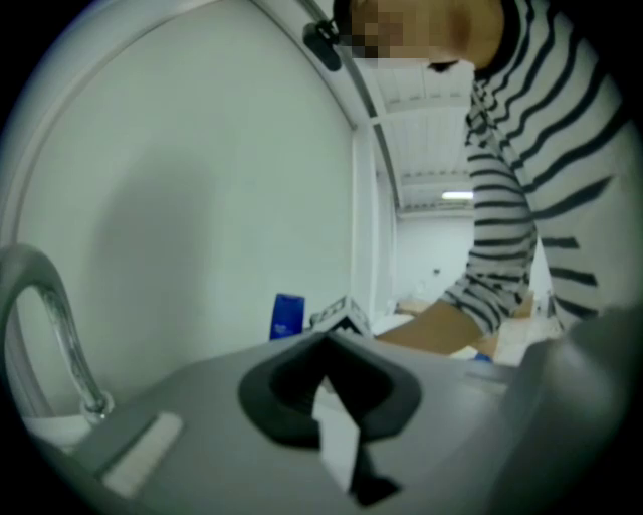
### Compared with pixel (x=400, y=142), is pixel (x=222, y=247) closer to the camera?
Yes

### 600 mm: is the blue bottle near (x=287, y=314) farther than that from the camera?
No

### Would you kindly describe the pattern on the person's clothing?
The clothing has dark stripes on a white background.

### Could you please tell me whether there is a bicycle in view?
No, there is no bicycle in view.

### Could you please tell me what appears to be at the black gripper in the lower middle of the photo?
A pale, flat-looking piece appears to be at the black gripper, though it is unclear exactly what it is.

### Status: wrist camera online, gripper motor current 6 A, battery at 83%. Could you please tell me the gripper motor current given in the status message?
6 A

